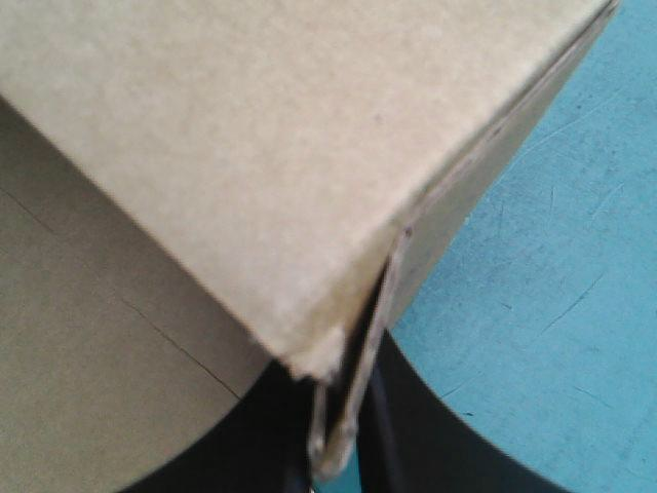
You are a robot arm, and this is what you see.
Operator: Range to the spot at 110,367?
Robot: Approximately 24.4 centimetres
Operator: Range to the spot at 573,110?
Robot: Approximately 28.8 centimetres
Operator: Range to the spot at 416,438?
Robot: Approximately 7.2 centimetres
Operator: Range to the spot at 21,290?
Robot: Approximately 25.5 centimetres
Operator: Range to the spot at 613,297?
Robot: Approximately 25.7 centimetres
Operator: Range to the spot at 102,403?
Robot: Approximately 24.2 centimetres
